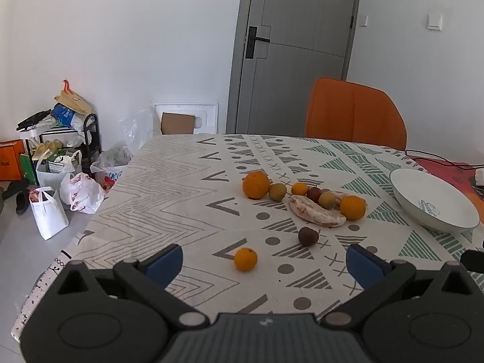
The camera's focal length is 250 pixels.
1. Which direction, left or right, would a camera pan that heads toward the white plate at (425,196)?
right
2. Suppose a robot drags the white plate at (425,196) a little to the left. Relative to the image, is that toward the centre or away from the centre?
toward the centre
